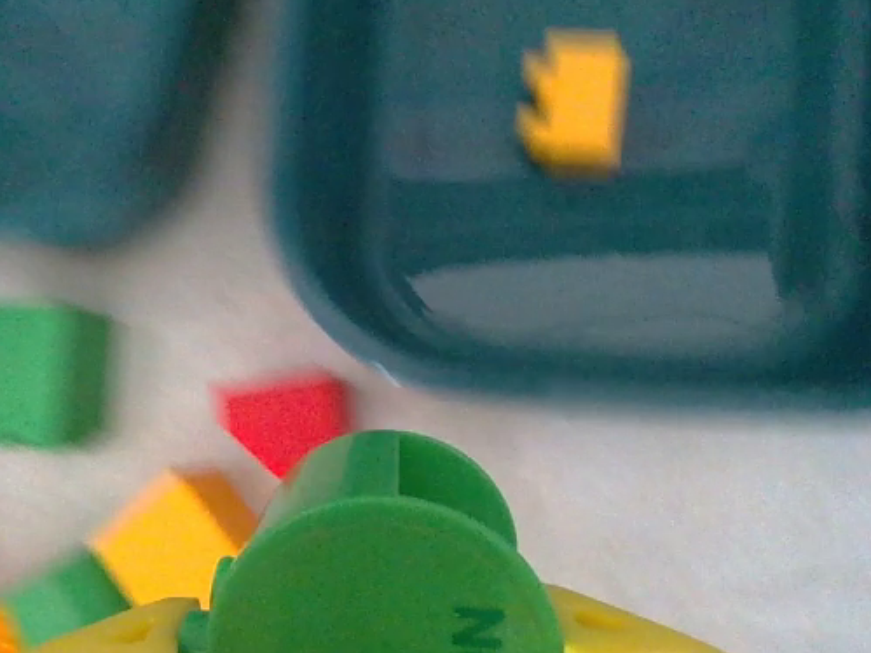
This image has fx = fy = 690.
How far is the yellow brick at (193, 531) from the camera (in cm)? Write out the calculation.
Real size: about 4.2 cm
Edges: (125, 594), (236, 493)
Apparent size = sqrt((236 - 125)^2 + (594 - 493)^2) = 150 px
Depth = focal length * real size / apparent size = 690 * 4.2 / 150 = 19.3 cm
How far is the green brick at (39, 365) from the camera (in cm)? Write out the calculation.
Real size: about 4.0 cm
Edges: (32, 444), (45, 305)
Apparent size = sqrt((45 - 32)^2 + (444 - 305)^2) = 140 px
Depth = focal length * real size / apparent size = 690 * 4.0 / 140 = 19.7 cm
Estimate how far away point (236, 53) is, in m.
0.23
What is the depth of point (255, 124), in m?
0.22
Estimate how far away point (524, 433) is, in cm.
20.1
